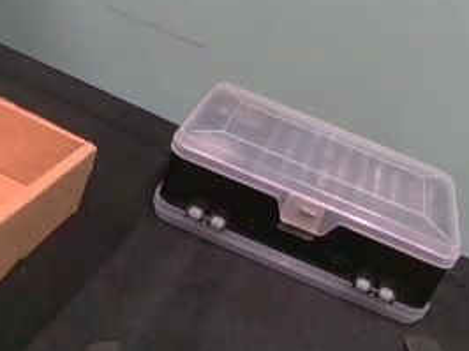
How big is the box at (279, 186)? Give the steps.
Physical size ≈ 15.5 cm
Endpoints: (172, 141), (455, 261)
Size in pixels = √((455 - 172)² + (261 - 141)²) = 307 px
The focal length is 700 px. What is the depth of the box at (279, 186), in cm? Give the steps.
Depth = focal length · physical size / size in pixels = 700 · 15.5 / 307 = 35.3 cm
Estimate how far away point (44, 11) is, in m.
0.796
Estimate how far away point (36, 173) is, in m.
0.360
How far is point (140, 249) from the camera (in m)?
0.349
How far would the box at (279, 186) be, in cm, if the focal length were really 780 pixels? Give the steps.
Depth = focal length · physical size / size in pixels = 780 · 15.5 / 307 = 39.4 cm
